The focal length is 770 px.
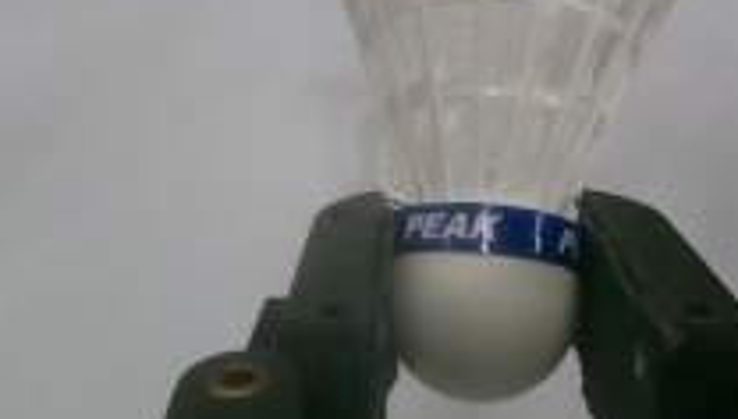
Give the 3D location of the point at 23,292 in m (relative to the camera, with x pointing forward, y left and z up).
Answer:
(0.273, 0.120, -0.029)

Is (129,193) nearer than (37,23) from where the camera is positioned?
Yes

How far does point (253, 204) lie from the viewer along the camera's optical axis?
0.31m

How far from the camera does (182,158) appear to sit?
1.015 feet

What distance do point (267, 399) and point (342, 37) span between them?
300mm

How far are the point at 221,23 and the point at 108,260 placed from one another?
0.12 metres

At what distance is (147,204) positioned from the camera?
298mm

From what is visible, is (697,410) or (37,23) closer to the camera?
(697,410)

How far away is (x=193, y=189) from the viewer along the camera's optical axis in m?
0.30

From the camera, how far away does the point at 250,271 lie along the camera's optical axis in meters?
0.30

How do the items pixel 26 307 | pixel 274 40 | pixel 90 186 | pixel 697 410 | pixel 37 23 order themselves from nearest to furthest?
pixel 697 410 → pixel 26 307 → pixel 90 186 → pixel 37 23 → pixel 274 40

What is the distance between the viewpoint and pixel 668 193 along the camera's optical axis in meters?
0.36

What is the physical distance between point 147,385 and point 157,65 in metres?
0.13

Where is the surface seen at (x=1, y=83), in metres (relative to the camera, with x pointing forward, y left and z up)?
(0.304, 0.142, 0.049)

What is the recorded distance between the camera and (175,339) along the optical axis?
27.9cm

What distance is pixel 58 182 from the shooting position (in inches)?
11.53

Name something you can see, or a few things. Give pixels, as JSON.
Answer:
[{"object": "held shuttlecock", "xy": [491, 104]}]

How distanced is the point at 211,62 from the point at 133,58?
0.03 meters
